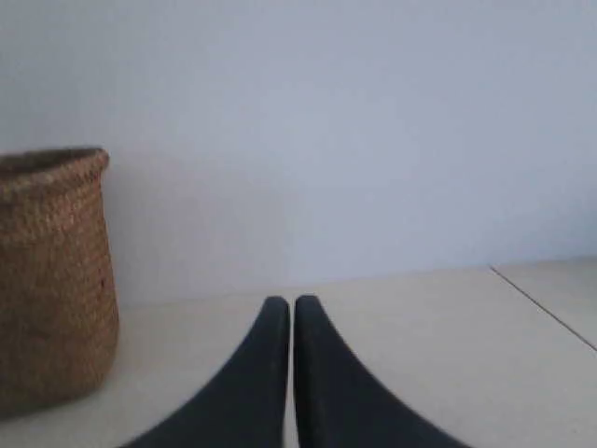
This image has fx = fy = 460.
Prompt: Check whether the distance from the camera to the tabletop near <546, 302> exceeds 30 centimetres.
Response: yes

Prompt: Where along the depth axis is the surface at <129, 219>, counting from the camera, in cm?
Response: about 64.7 centimetres

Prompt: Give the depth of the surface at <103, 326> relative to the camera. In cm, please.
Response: about 50.8 centimetres

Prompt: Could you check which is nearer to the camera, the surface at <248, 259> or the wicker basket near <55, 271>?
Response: the wicker basket near <55, 271>

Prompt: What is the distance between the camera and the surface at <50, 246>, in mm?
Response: about 446 millimetres

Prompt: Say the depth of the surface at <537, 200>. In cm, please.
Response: about 69.0 centimetres

